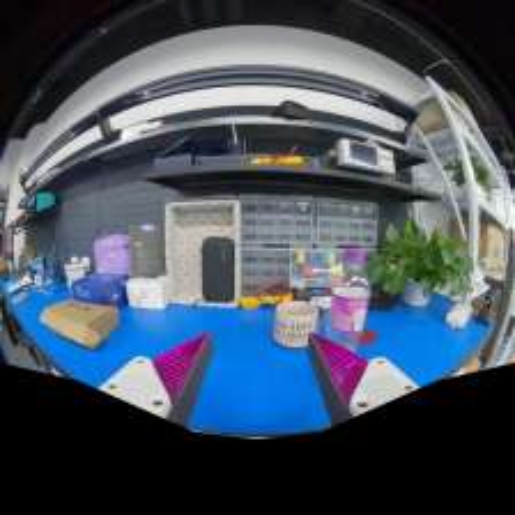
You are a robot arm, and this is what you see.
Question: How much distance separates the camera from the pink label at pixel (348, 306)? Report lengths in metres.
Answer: 0.255m.

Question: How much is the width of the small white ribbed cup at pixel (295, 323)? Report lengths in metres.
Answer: 0.089m.

